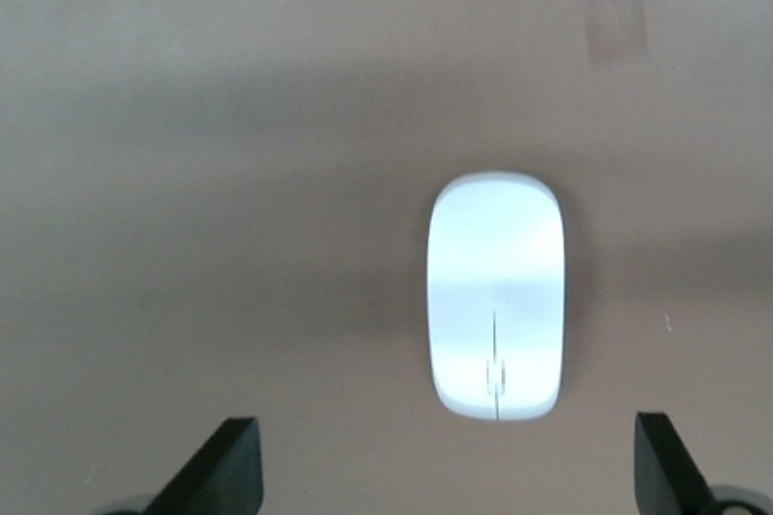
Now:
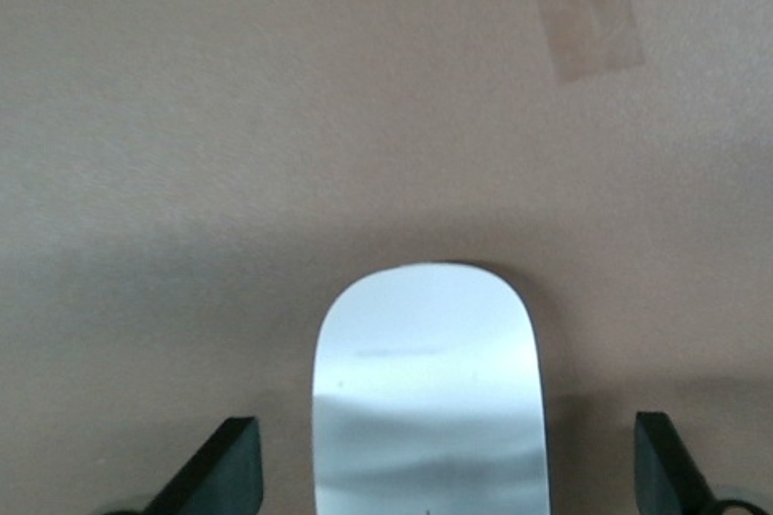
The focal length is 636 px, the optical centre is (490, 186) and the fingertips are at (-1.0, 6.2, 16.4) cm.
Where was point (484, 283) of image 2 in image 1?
[538, 195]
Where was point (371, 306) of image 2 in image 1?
[463, 207]
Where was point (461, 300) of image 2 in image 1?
[520, 207]
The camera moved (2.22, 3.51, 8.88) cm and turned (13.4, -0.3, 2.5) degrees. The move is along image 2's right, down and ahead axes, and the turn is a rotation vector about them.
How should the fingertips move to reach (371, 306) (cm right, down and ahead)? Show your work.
Same point in image 1: (463, 207)
Lens distortion: small
Corrected for the turn = (463, 207) rotated by (-13.4, 0.3, -2.5) degrees = (470, 361)
Shift in x = 470 - 371 = 99 px
Pixels from centre = 470 - 490 = -20 px
Depth = (focal length · move right - pixels from centre · move ahead) / shift = (636 · 2.22 - (-20) · 8.88) / 99 = (1411.92 - (-177.6)) / 99 = 1589.52 / 99 = 16.1 cm
Right of the camera = (x - centre x) · depth / focal length = (371 - 490) · 16.1 / 636 = -3.0 cm
Down from the camera = (y - centre y) · depth / focal length = (306 - 186) · 16.1 / 636 = 3.0 cm
From the fingertips = (right, down, depth) - fingertips = (-3.0, 3.0, 16.1) - (-1.0, 6.2, 16.4) = (-2.0, -3.2, -0.3) cm
Between the fingers? no
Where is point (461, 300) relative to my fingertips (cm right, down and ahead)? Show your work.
Same point in image 1: (520, 207)
Lens distortion: small
Corrected for the turn = (520, 207) rotated by (-13.4, 0.3, -2.5) degrees = (529, 358)
Shift in x = 529 - 461 = 68 px
Pixels from centre = 529 - 490 = 39 px
Depth = (focal length · move right - pixels from centre · move ahead) / shift = (636 · 2.22 - 39 · 8.88) / 68 = (1411.92 - 346.32) / 68 = 1065.6 / 68 = 15.7 cm
Right of the camera = (x - centre x) · depth / focal length = (461 - 490) · 15.7 / 636 = -0.7 cm
Down from the camera = (y - centre y) · depth / focal length = (300 - 186) · 15.7 / 636 = 2.8 cm
From the fingertips = (right, down, depth) - fingertips = (-0.7, 2.8, 15.7) - (-1.0, 6.2, 16.4) = (0.3, -3.4, -0.7) cm
Between the fingers? no
